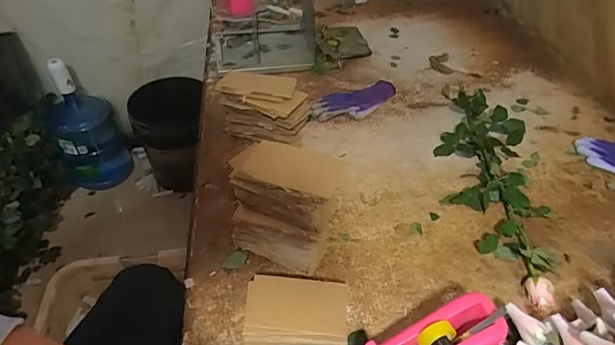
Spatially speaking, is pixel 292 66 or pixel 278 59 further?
pixel 278 59

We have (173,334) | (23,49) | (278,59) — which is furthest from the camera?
(23,49)

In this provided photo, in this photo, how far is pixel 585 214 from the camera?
2.566 feet

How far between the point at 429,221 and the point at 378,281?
0.165 m

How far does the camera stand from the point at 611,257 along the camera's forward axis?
696 mm

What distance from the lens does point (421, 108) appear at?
3.323ft

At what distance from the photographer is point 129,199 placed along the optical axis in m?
1.775

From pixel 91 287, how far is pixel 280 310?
87.4 centimetres

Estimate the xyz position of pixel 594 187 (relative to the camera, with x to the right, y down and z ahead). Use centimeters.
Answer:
(57.1, 2.9, 83.1)

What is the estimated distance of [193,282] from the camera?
659mm

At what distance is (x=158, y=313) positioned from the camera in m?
0.621

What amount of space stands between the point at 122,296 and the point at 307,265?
0.282m

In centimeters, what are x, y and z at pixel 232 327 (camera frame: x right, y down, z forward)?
(-11.0, 22.8, 61.4)

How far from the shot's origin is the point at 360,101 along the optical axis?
991 mm

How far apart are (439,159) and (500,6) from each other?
972mm

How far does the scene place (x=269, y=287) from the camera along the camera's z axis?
59.6 cm

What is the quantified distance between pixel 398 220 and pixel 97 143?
4.522 ft

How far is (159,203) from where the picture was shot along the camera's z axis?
5.948 ft

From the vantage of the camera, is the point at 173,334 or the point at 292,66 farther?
the point at 292,66

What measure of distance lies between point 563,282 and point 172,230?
1541 millimetres

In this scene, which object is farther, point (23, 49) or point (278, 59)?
point (23, 49)

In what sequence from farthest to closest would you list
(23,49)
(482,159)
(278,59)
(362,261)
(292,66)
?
(23,49)
(278,59)
(292,66)
(482,159)
(362,261)

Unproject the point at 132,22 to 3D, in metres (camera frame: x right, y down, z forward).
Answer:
(-0.674, -0.578, 1.608)
